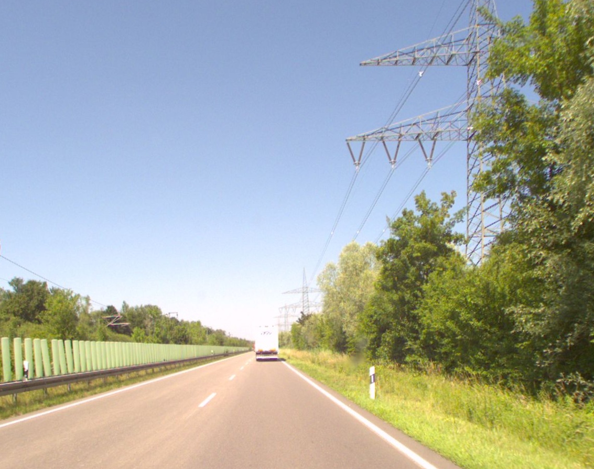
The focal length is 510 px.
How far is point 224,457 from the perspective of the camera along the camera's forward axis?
6.57m

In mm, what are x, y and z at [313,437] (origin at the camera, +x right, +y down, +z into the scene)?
(291, 3373, 8173)

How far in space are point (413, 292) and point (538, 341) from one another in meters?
11.2

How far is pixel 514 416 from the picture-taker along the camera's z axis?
8758mm

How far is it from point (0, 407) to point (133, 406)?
333cm

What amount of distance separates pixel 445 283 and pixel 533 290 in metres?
9.85

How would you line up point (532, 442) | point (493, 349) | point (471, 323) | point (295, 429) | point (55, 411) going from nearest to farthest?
point (532, 442) → point (295, 429) → point (55, 411) → point (493, 349) → point (471, 323)

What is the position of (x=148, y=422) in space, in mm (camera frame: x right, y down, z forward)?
(-3156, 3881, 10000)

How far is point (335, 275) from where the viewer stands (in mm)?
45015

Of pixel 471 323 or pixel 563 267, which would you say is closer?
pixel 563 267

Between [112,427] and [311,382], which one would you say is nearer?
[112,427]

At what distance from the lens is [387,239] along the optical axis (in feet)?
84.6

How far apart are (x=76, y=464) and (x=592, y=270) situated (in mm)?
10846

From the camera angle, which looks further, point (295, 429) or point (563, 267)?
point (563, 267)

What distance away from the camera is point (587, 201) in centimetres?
1055

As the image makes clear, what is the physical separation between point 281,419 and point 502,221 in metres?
7.69

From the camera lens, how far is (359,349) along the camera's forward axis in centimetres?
4077

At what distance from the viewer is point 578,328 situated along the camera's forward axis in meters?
11.5

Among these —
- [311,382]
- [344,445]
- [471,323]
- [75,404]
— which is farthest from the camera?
[311,382]

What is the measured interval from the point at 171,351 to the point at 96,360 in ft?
57.1

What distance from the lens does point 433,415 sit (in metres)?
11.0

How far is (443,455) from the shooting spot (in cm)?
677

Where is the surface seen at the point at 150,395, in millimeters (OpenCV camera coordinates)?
(-5046, 5366, 16369)
